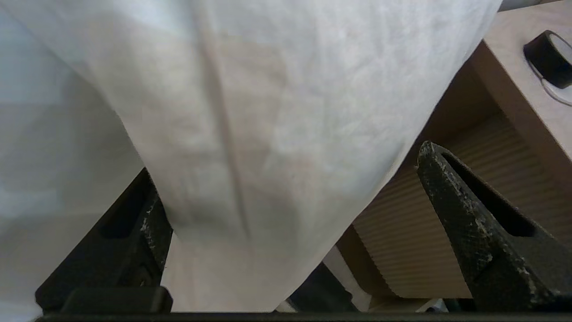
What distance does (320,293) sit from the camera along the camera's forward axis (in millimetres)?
675

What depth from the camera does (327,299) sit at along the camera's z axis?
67.5 cm

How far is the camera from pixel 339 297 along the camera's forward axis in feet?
2.265

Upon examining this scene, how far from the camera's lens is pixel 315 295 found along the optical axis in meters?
0.668
